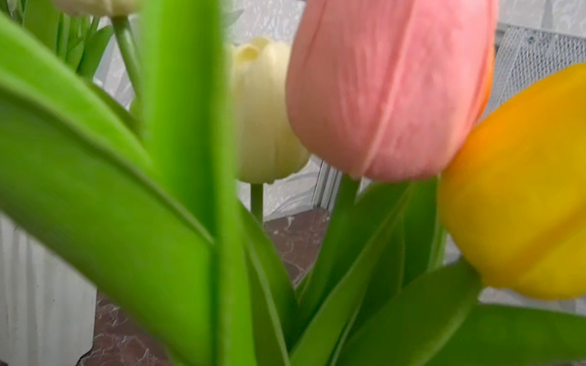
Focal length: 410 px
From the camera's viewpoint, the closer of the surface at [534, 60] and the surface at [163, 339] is the surface at [163, 339].
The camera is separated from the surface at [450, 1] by 2.6 in.
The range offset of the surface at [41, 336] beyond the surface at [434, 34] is 10.5 in.
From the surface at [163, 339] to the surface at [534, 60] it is 26.4 in.
